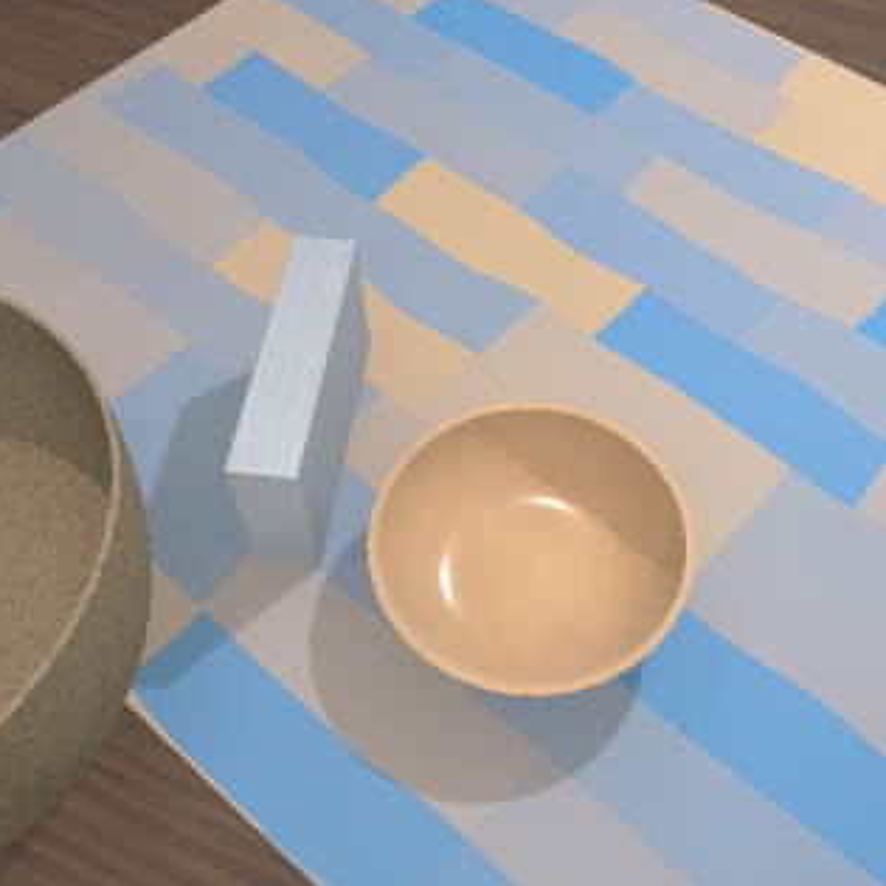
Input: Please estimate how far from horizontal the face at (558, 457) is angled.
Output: 48°
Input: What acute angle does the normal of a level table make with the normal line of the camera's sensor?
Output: 33°
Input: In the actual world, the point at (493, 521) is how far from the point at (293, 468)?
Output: 9 cm
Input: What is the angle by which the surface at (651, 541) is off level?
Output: 49°
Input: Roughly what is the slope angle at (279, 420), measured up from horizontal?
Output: 0°
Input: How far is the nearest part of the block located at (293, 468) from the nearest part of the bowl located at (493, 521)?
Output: 2 cm
